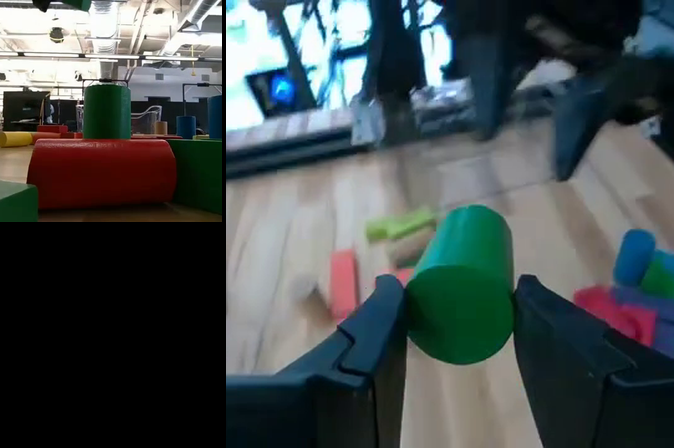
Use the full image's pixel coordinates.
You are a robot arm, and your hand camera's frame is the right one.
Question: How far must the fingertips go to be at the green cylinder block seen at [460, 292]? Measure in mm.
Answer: 10 millimetres

